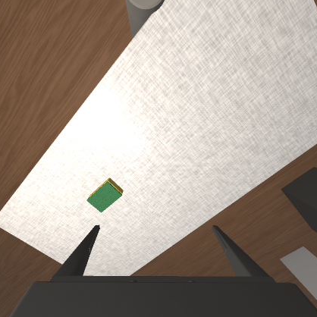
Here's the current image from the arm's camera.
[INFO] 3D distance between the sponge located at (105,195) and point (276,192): 1364 millimetres.
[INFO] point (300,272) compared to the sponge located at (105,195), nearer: The sponge located at (105,195).
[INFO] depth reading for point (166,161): 424 millimetres.
